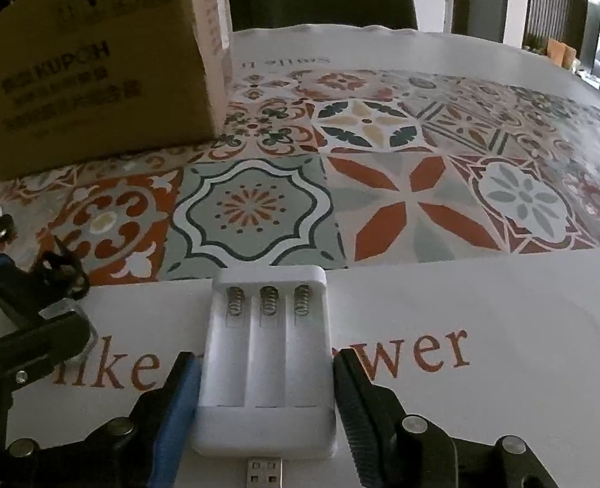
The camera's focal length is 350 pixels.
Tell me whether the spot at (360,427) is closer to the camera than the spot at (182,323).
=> Yes.
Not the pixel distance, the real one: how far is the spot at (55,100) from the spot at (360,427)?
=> 27.5 centimeters.
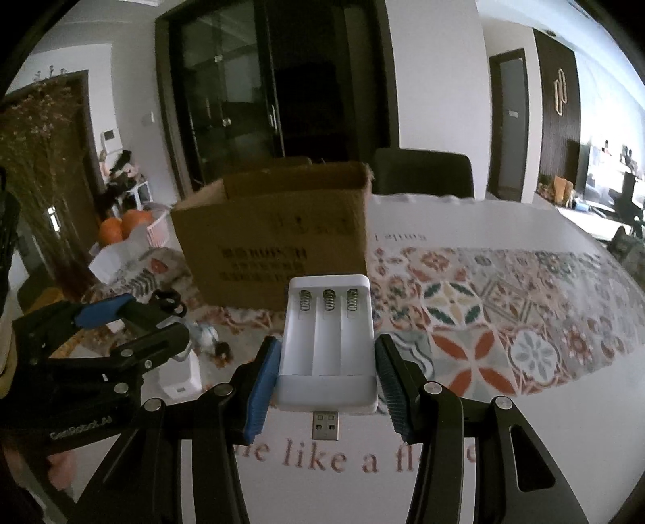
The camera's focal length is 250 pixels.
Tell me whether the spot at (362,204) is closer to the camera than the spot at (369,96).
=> Yes.
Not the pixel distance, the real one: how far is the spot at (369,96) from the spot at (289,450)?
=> 171.6 centimeters.
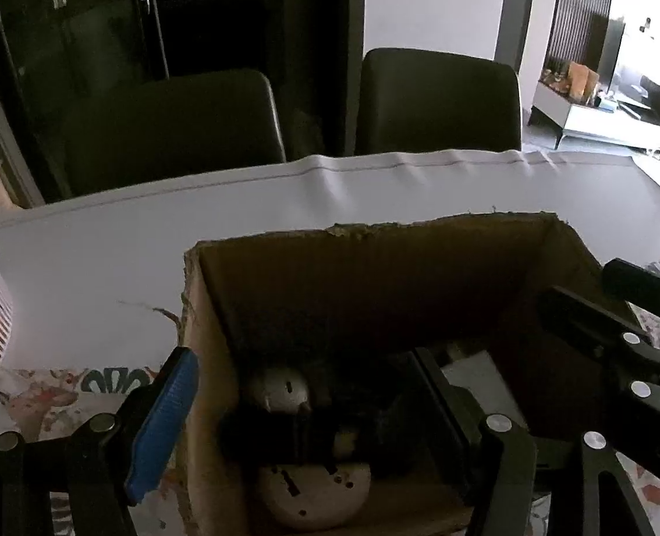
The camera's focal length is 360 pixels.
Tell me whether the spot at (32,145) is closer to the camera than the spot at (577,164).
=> No.
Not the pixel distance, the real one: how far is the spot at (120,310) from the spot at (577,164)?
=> 77.3 centimeters.
